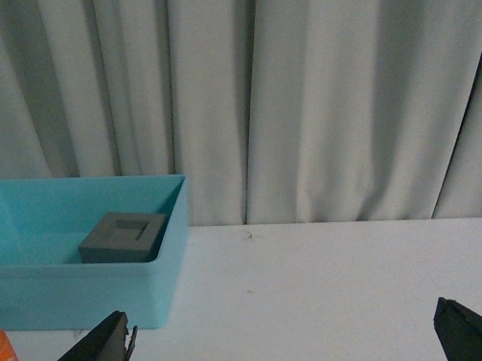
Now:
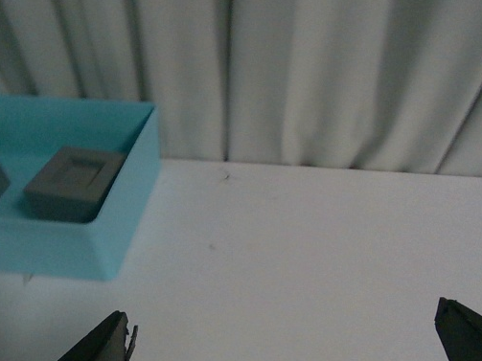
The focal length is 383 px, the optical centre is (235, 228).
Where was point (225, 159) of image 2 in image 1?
[245, 222]
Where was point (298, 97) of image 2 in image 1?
[307, 160]
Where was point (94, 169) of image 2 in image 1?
[138, 229]
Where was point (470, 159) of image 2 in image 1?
[459, 202]
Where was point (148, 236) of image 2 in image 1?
[187, 288]
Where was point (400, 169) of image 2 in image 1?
[400, 217]
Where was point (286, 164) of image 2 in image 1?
[301, 221]
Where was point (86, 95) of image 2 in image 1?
[124, 174]
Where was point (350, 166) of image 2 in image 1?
[356, 218]
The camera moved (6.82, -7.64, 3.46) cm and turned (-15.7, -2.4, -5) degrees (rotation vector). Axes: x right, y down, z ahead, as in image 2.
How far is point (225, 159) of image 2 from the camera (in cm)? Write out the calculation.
Match in image 1: (245, 222)
Lens distortion: small
Without the rotation = (245, 222) rotated by (15.7, 2.4, 5) degrees = (267, 116)
Shift in y = 116 - 159 = -43 px
Pixels from centre = 116 - 228 = -112 px
Depth = (focal length × move down - pixels from centre × move ahead) / shift = (383 × (-7.64) - (-112) × 3.46) / (-43) = (-2926.12 - (-387.52)) / (-43) = -2538.6 / (-43) = 59.0 cm
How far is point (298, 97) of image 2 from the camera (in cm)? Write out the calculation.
Match in image 1: (307, 160)
Lens distortion: small
Without the rotation = (307, 160) rotated by (15.7, 2.4, 5) degrees = (342, 50)
Shift in y = 50 - 97 = -47 px
Pixels from centre = 50 - 228 = -178 px
Depth = (focal length × move down - pixels from centre × move ahead) / shift = (383 × (-7.64) - (-178) × 3.46) / (-47) = (-2926.12 - (-615.88)) / (-47) = -2310.24 / (-47) = 49.2 cm
